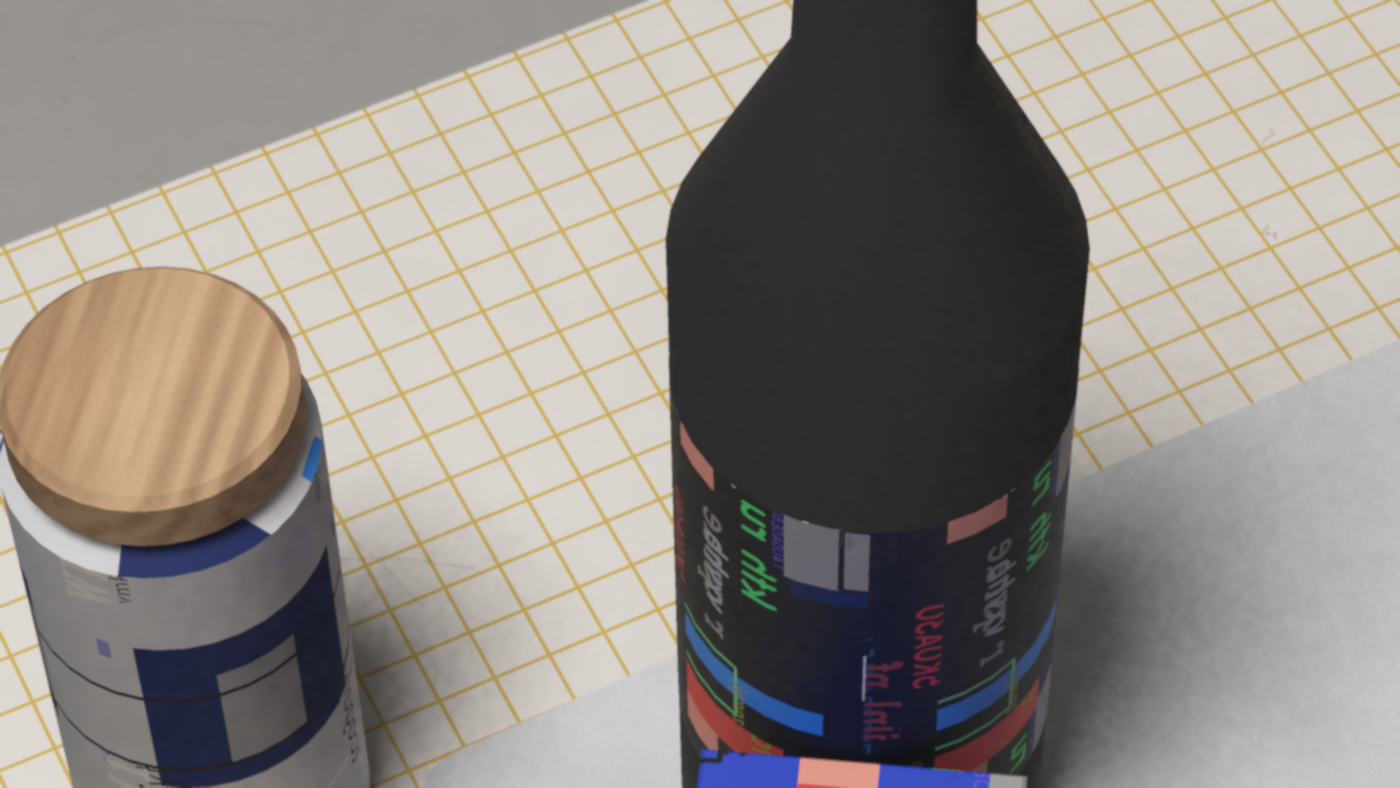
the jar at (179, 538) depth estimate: 32 inches
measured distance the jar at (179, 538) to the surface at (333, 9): 59 inches
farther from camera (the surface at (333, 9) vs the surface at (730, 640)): The surface at (333, 9)
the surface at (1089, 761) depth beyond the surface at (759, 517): 5 inches
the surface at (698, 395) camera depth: 32 inches
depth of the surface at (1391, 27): 42 inches
